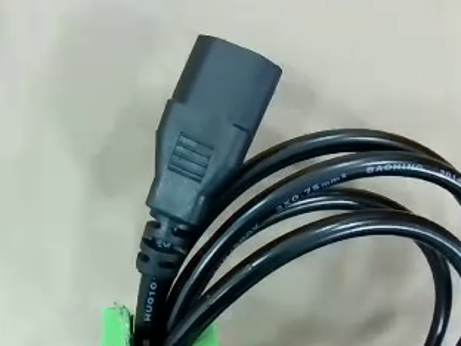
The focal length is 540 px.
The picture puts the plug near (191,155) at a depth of thirteen centimetres.
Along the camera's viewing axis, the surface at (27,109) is sixteen centimetres out.
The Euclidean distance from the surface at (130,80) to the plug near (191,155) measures five centimetres.
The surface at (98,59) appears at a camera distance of sixteen centimetres.
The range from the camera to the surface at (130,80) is sixteen centimetres.
